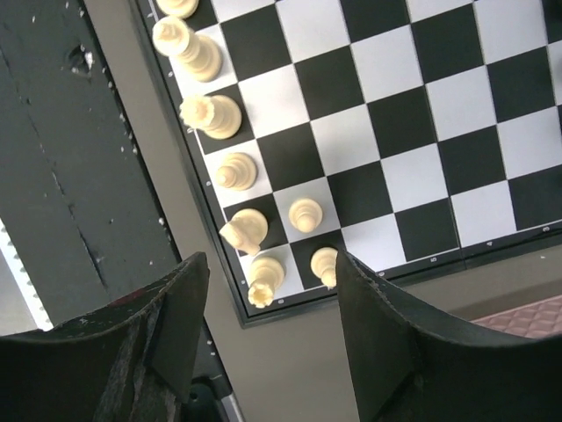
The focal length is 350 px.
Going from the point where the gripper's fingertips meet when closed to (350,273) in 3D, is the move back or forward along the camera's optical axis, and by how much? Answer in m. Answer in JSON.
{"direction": "back", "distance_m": 0.028}

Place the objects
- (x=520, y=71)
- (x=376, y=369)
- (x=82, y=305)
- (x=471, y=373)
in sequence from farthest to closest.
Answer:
(x=82, y=305)
(x=520, y=71)
(x=376, y=369)
(x=471, y=373)

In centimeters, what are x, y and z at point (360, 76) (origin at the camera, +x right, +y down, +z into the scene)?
(4.8, -8.2, 20.5)

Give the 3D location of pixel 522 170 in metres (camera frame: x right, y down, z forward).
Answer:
(0.151, -0.027, 0.212)

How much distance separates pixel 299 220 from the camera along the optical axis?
19.6cm

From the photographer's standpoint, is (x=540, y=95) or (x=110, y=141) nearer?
(x=540, y=95)

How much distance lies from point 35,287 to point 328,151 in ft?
0.798

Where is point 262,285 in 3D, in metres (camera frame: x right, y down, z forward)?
(-0.011, 0.041, 0.197)

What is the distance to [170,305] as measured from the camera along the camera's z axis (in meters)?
0.094

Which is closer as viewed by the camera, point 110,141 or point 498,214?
point 498,214

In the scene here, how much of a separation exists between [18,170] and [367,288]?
26.1 centimetres

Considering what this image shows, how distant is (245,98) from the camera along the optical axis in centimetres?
21.1

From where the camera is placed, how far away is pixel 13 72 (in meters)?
0.231

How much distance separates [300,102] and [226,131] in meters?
0.048

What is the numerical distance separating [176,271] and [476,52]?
0.206m

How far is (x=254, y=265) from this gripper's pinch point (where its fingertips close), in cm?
8.1

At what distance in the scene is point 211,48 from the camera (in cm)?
19.6

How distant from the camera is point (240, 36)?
8.04 inches

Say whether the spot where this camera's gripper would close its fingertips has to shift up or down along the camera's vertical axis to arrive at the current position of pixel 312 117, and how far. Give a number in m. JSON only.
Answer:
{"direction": "up", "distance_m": 0.079}

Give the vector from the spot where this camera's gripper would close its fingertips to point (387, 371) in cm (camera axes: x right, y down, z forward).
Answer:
(2.9, 1.8, -6.7)

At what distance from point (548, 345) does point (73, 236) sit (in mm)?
282

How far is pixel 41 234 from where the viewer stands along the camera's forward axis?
253mm

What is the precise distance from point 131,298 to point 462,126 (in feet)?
0.672

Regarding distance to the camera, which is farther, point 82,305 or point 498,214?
point 82,305

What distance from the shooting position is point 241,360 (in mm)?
272

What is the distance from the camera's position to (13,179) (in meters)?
0.245

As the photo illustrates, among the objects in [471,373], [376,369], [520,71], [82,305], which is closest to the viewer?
[471,373]
